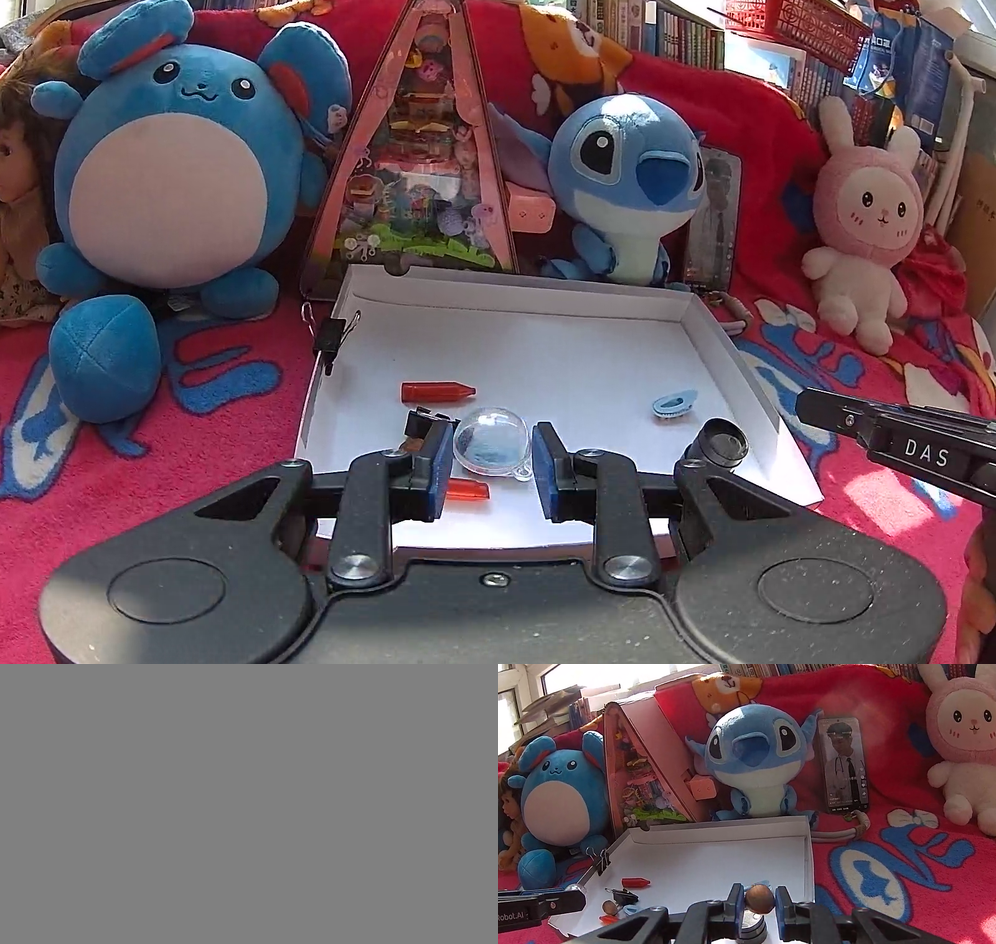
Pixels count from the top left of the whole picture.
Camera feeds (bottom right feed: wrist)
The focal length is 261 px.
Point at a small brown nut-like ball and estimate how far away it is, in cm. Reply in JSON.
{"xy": [759, 899], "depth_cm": 11.8}
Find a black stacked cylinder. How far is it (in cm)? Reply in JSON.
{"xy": [752, 932], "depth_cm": 21.5}
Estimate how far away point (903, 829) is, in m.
0.337
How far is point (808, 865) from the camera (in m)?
0.288
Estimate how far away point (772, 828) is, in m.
0.364
